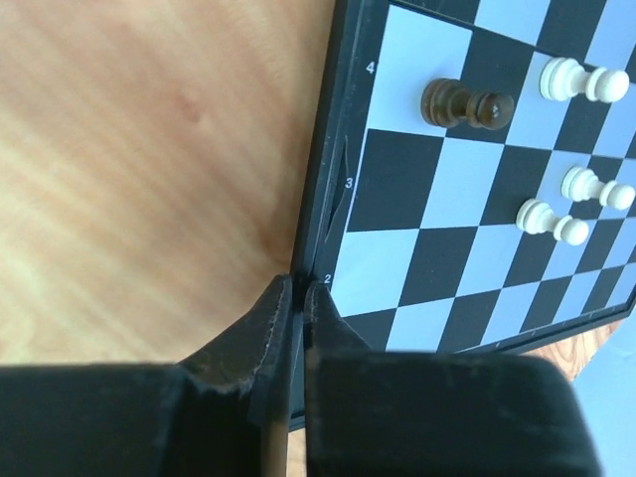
From the viewpoint of this shot, is pixel (215, 54) under 9 centimeters away? Answer in JSON.

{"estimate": false}

As seen in the photo, which lies farther from the camera: pixel (189, 57) or pixel (634, 344)? Answer in JSON.

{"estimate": "pixel (634, 344)"}

From pixel (27, 284), how far is pixel (299, 216)? In cm, please. Answer in JSON.

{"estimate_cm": 8.5}

For pixel (299, 216) and pixel (188, 44), which is farther from the camera? Answer in JSON.

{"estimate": "pixel (299, 216)"}

Estimate the distance from the camera to pixel (27, 284). In cm, please. Answer in JSON.

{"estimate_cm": 11.9}

